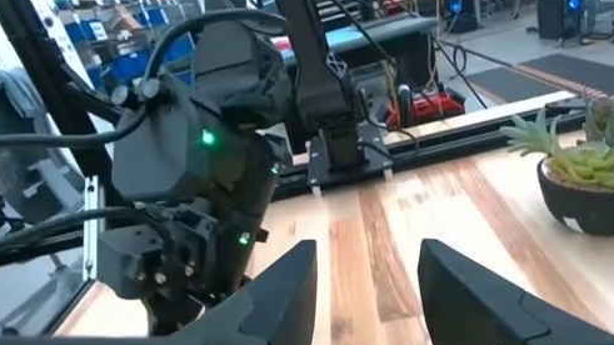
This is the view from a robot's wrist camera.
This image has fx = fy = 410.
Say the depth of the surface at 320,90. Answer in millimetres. The depth is 535 millimetres.
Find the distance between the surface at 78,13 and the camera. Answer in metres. It's roughly 4.291 metres from the lens.
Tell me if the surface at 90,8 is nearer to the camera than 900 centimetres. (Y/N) Y
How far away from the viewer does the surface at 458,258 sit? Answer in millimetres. Estimated at 89 millimetres.
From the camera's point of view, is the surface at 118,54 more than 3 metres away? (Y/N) Y
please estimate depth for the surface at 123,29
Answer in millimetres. The depth is 4663 millimetres.
